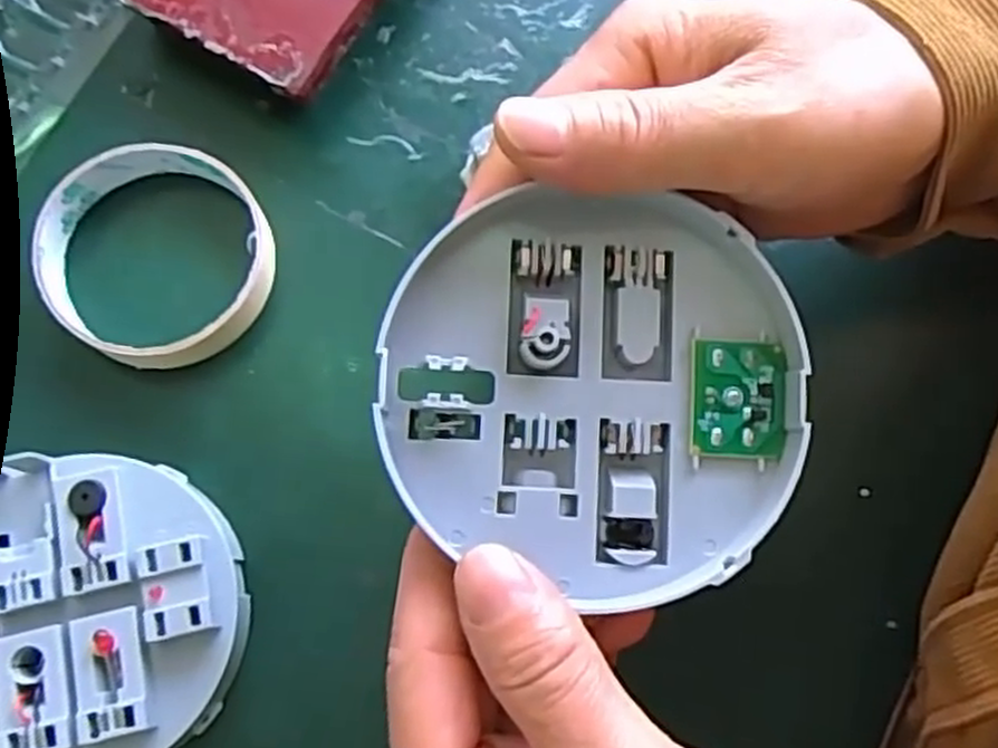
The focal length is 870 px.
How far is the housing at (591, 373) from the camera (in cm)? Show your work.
Endpoints: (371, 406), (808, 404)
Real span ~ 11.1 cm
Span in the image = sqrt((808 - 371)**2 + (406 - 404)**2) = 437 px
Distance from the camera = focal length * real span / span in the image = 870 * 11.1 / 437 = 22.1 cm
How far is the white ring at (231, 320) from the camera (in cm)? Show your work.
Endpoints: (31, 255), (275, 255)
Real span ~ 8.9 cm
Span in the image = 275 - 31 = 244 px
Distance from the camera = focal length * real span / span in the image = 870 * 8.9 / 244 = 31.7 cm
